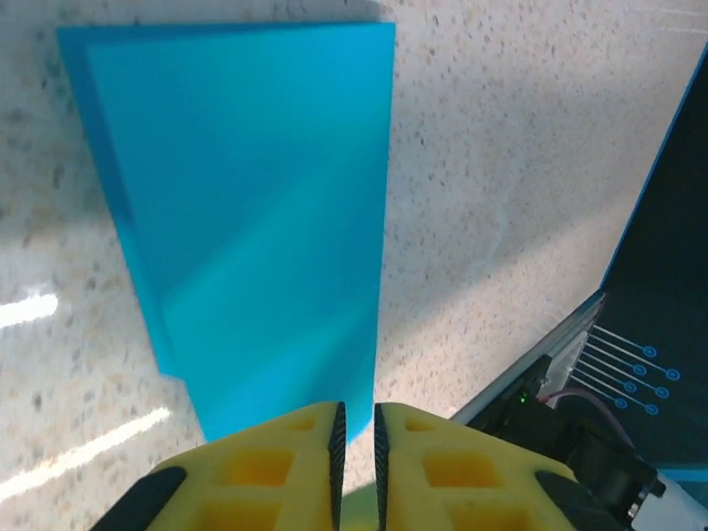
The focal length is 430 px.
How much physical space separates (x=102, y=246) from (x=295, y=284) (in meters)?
0.06

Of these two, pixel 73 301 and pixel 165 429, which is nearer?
pixel 73 301

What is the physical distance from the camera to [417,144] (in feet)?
0.60

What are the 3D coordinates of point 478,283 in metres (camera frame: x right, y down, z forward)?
(0.085, 0.013, 0.296)

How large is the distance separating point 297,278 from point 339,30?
7.7cm

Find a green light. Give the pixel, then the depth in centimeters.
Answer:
(523, 399), 47.2 centimeters

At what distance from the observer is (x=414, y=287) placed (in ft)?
0.77

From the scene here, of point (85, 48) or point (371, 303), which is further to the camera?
point (371, 303)

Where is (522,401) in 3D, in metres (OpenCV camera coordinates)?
(0.186, 0.150, 0.471)

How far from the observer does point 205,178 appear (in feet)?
0.35

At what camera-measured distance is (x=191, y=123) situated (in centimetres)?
9.9

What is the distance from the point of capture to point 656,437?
27.05 inches

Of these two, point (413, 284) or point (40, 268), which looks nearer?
point (40, 268)

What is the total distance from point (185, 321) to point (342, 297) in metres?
0.07

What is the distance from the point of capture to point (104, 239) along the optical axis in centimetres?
11.0

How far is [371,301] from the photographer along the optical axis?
0.624 feet

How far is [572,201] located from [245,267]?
0.33 meters

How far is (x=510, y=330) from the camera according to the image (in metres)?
0.40
